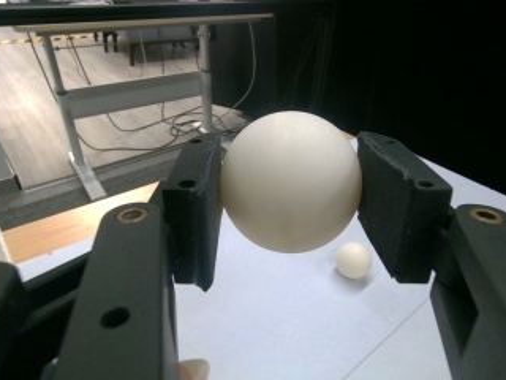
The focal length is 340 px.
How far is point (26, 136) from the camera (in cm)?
211.1
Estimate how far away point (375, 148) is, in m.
0.103
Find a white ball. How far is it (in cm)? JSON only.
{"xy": [354, 257], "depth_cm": 36.7}
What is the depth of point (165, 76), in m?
1.886
